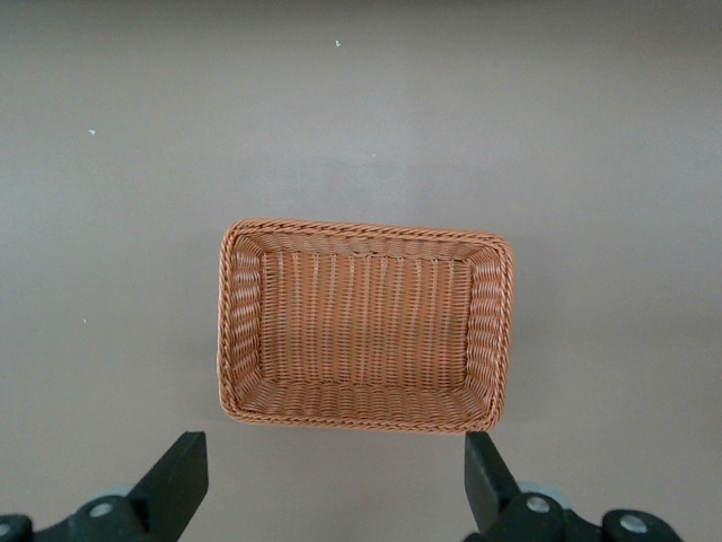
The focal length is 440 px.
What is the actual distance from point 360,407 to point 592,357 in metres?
0.317

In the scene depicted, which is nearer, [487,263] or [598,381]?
[487,263]

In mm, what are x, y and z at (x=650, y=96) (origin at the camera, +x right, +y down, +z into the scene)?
(368, -230, 557)

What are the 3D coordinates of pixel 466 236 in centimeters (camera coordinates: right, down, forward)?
(11.8, -4.5, 50.5)

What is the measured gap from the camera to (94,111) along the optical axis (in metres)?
0.551

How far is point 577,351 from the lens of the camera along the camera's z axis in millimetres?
579

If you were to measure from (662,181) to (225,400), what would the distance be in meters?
0.619

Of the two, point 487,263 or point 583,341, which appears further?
point 583,341

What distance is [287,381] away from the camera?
57.5 cm

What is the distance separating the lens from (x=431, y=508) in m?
0.591

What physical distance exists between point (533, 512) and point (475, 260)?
1.541ft

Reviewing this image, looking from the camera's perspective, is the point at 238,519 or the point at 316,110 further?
the point at 238,519

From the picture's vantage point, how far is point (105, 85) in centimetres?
54.9

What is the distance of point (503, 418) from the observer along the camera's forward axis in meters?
0.584

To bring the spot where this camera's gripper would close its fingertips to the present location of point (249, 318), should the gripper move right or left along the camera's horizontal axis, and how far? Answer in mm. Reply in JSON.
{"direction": "left", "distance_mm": 133}

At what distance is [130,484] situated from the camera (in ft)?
1.918

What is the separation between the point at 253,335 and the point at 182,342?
99mm

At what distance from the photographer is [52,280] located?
56.5 centimetres

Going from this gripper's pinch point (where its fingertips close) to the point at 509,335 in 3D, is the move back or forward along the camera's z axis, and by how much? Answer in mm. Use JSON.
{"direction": "forward", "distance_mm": 345}

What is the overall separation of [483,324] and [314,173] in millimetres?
286

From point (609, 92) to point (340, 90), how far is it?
0.346 meters

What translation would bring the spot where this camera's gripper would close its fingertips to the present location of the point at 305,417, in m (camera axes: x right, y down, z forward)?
(-0.061, 0.107, 0.358)

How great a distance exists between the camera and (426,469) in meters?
0.588

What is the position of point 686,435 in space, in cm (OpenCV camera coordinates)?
(43.7, 21.6, 58.8)

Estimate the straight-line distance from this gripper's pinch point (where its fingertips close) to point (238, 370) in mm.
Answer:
399
